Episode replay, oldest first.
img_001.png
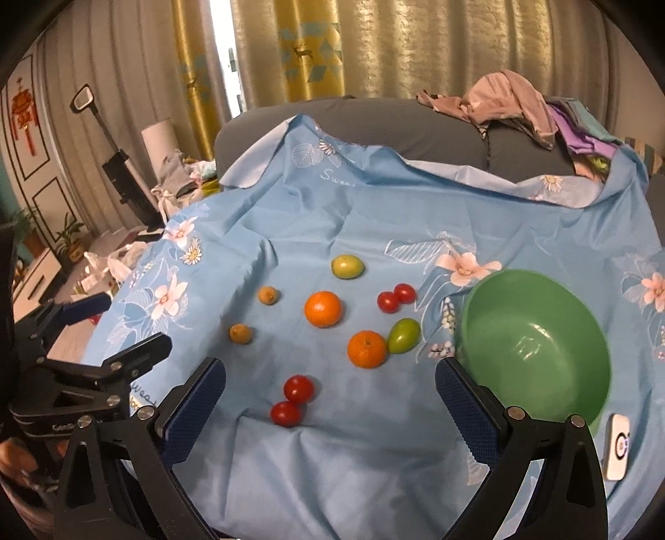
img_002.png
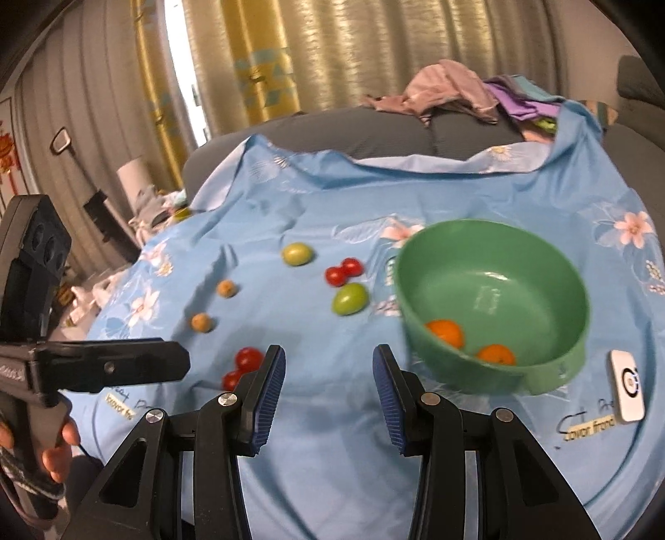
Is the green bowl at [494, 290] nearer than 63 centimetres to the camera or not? Yep.
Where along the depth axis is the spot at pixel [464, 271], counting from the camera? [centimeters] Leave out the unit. 29.7
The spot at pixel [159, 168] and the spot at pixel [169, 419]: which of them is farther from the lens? spot at pixel [159, 168]
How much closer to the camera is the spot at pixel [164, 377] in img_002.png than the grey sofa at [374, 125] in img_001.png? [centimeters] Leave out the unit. 44.5
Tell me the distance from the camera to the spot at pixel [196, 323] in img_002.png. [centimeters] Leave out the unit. 30.6
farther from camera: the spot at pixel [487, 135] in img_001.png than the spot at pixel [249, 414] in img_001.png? Yep.
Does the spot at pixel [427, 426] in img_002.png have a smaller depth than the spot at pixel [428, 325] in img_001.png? Yep.
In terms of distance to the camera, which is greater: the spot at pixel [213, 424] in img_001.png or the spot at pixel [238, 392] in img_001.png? spot at pixel [238, 392] in img_001.png
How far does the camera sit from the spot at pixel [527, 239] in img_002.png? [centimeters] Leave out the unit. 24.2
